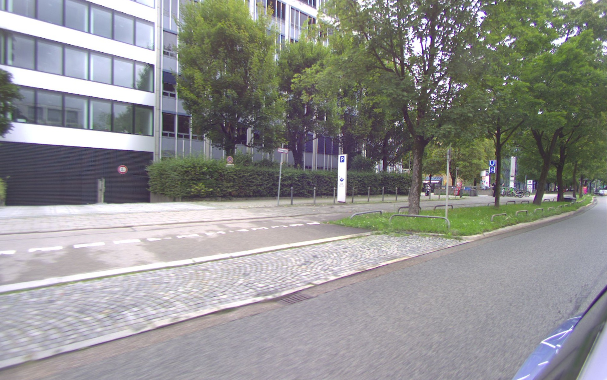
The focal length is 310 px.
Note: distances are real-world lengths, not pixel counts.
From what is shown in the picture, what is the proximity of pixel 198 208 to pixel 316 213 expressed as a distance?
4.74m

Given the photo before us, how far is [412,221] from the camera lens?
33.7 feet

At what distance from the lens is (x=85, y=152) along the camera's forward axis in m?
21.6

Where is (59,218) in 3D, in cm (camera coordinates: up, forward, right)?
(-90, 901, -690)

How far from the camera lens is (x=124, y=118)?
1092 inches

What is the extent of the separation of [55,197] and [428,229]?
22850mm

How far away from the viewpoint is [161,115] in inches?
973

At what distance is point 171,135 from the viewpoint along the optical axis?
30.8 metres

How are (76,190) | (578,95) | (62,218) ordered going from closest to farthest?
1. (62,218)
2. (578,95)
3. (76,190)

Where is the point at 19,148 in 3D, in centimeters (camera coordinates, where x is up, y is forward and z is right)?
(227, 1947, -1735)

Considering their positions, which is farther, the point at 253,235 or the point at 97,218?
the point at 97,218

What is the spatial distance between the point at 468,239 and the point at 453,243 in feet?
3.58

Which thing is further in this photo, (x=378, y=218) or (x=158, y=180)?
(x=158, y=180)

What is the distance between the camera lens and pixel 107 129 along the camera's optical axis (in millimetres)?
22635

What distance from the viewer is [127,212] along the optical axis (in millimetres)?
10605

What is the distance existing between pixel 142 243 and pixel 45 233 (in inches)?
92.9

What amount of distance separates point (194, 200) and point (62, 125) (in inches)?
621

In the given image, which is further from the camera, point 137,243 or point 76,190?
point 76,190

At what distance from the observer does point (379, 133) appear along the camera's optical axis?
27470 mm

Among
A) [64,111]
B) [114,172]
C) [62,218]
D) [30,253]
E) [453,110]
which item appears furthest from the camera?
[64,111]

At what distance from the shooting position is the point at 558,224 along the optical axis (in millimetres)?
13302

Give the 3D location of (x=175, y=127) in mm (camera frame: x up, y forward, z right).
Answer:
(4565, 25489, -10020)

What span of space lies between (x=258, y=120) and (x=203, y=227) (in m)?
11.7
